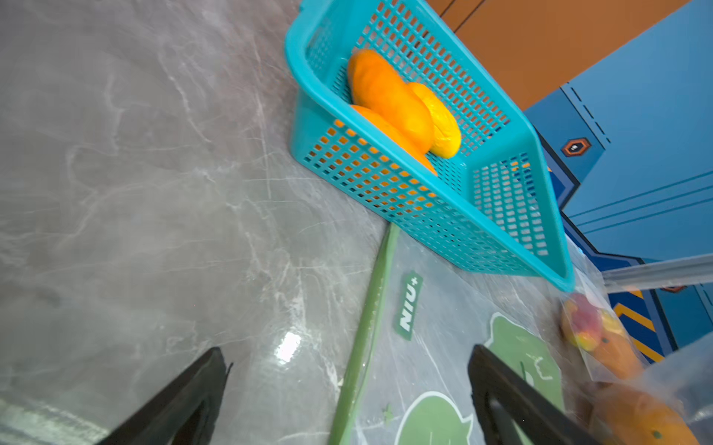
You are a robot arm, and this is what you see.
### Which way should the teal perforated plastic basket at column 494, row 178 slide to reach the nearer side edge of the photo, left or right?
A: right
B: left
A: right

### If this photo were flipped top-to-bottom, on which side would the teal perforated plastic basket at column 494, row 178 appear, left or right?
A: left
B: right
B: right

